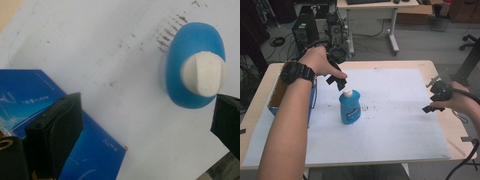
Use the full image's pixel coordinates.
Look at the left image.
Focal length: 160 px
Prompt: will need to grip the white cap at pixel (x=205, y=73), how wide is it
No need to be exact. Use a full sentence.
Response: The span of the white cap at pixel (x=205, y=73) from edge to edge is 3 cm.

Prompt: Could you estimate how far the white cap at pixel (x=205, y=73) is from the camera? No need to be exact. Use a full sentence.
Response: The estimated depth of the white cap at pixel (x=205, y=73) from the camera is 11 cm.

